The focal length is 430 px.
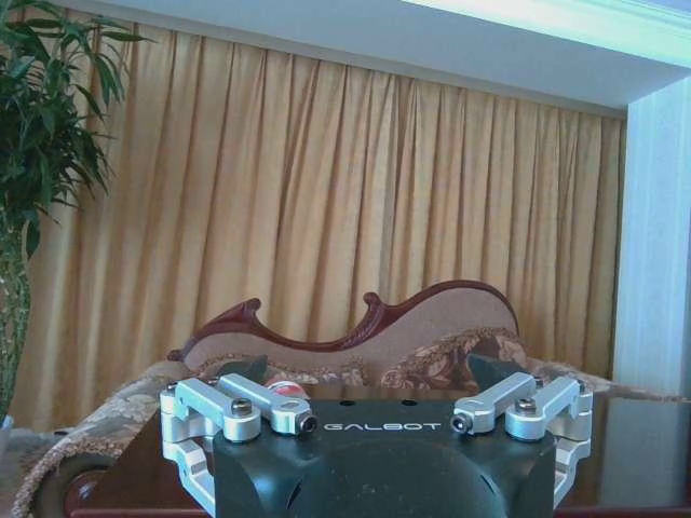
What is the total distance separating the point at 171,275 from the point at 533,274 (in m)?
2.32

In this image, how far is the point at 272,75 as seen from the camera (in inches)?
99.76

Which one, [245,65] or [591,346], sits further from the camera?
[591,346]

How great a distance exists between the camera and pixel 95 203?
7.605 ft

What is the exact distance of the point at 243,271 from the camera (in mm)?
2494

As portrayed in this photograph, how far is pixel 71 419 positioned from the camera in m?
2.24

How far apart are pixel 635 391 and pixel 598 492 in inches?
49.44

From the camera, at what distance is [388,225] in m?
2.65

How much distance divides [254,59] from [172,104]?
548mm

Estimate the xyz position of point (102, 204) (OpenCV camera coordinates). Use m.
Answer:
(-1.349, -0.325, 2.325)

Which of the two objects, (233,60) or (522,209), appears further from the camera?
(522,209)

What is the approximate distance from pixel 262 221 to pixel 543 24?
174.3 cm

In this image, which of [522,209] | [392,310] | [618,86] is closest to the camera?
[392,310]

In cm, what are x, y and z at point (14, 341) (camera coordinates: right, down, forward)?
(-130.7, 30.7, 165.7)

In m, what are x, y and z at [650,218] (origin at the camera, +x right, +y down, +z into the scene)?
(1.677, -0.250, 2.339)

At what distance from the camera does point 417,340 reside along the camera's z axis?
202.2 centimetres

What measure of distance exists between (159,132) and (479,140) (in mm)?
1996

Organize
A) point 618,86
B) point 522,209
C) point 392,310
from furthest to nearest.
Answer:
point 522,209 → point 618,86 → point 392,310

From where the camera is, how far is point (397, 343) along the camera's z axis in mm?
2029

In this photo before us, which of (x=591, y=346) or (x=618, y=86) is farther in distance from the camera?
(x=591, y=346)

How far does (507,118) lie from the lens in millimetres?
2876

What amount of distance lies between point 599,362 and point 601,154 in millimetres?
1469

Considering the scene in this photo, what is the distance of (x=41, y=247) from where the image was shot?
7.367 feet
